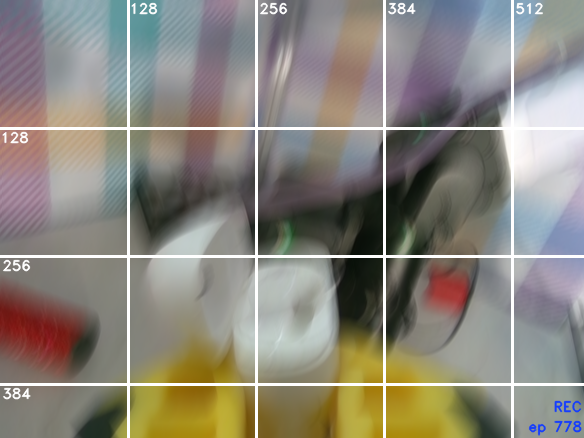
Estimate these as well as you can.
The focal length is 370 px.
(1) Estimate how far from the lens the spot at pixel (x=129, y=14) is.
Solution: 21.0 in
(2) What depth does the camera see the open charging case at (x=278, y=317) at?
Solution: 2.9 in
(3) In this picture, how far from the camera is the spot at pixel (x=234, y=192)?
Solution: 27.2 in
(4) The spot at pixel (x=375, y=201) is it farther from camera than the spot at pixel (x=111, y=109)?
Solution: no
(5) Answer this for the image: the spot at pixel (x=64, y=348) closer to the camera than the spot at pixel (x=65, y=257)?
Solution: yes
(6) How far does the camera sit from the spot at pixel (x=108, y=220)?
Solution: 22.3 in
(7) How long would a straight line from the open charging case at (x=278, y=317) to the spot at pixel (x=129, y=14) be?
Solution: 24.0 in
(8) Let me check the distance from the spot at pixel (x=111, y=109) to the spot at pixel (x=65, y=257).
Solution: 9.7 in
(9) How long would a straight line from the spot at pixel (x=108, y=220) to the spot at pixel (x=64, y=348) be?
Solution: 11.7 in
